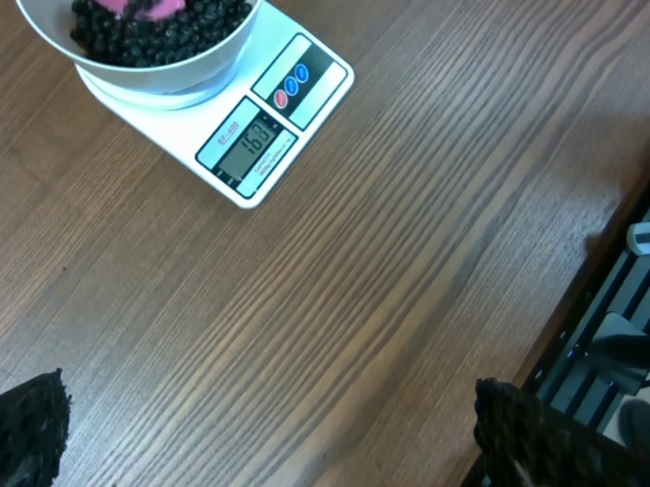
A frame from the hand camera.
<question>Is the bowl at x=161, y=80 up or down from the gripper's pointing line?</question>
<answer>In gripper coordinates, the vertical direction toward the bowl at x=161, y=80 is up.</answer>
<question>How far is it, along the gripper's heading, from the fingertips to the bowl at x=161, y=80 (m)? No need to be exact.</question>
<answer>It's 0.23 meters.</answer>
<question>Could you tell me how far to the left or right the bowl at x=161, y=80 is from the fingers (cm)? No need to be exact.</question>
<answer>8 centimeters to the left to line up with the bowl at x=161, y=80.</answer>
